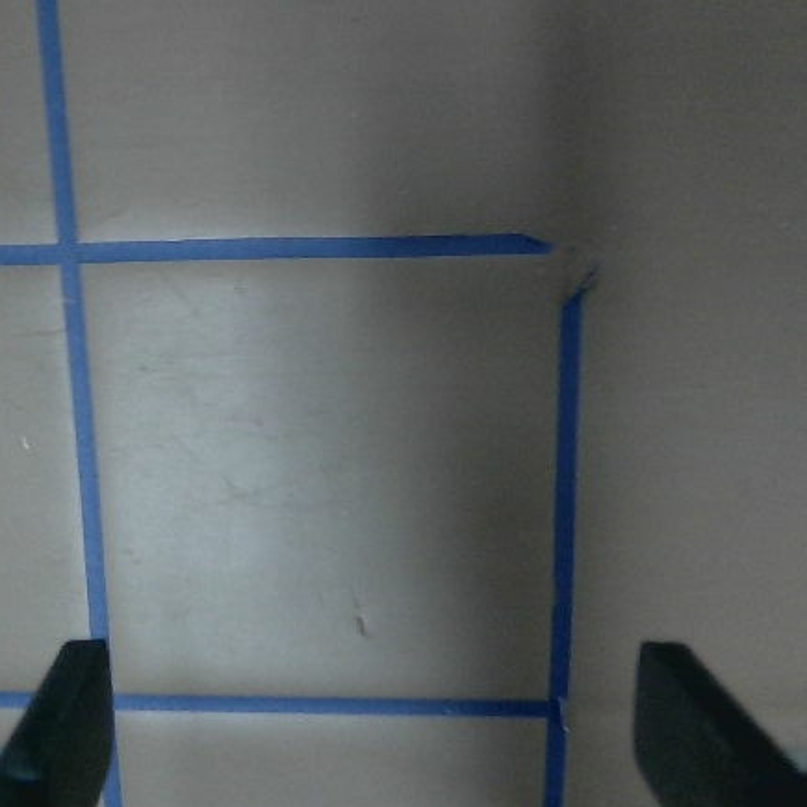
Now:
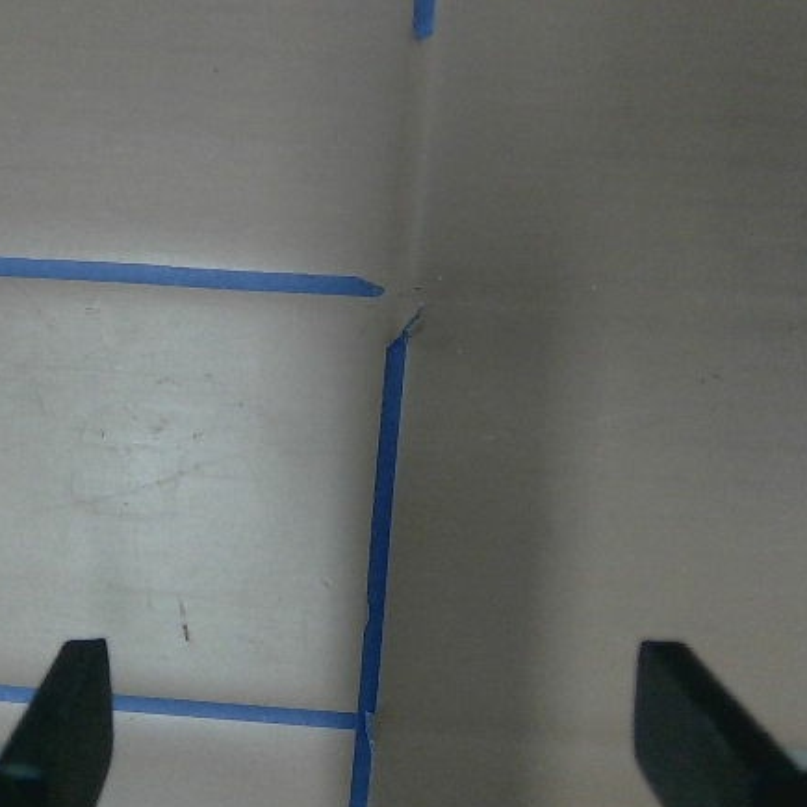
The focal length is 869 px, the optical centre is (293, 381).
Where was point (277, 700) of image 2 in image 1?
[460, 691]
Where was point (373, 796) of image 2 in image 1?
[568, 785]
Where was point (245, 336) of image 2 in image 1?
[407, 305]
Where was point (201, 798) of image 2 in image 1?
[383, 798]
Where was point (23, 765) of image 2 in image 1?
on the gripper
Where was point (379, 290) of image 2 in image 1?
[547, 247]
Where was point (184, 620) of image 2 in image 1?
[358, 613]
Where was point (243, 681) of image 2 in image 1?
[423, 674]
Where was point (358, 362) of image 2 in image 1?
[533, 323]
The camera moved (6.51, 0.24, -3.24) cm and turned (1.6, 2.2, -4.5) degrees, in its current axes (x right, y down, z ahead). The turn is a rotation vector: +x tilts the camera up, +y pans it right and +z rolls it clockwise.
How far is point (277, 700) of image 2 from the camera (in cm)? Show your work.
Same point in image 1: (460, 691)
Lens distortion: small
With the camera's turn undone = (460, 691) rotated by (-1.6, -2.2, 4.5) degrees = (401, 728)
Disparity in x = 401 - 277 = 124 px
Pixels from centre = 401 - 293 = 108 px
Depth = (focal length · move right - pixels from centre · move ahead) / disparity = (869 · 6.51 - 108 · (-3.24)) / 124 = (5657.19 - (-349.92)) / 124 = 6007.11 / 124 = 48.4 cm
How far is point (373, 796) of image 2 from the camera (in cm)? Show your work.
Same point in image 1: (568, 785)
Lens distortion: small
With the camera's turn undone = (568, 785) rotated by (-1.6, -2.2, 4.5) degrees = (502, 830)
Disparity in x = 502 - 373 = 129 px
Pixels from centre = 502 - 293 = 209 px
Depth = (focal length · move right - pixels from centre · move ahead) / disparity = (869 · 6.51 - 209 · (-3.24)) / 129 = (5657.19 - (-677.16)) / 129 = 6334.35 / 129 = 49.1 cm
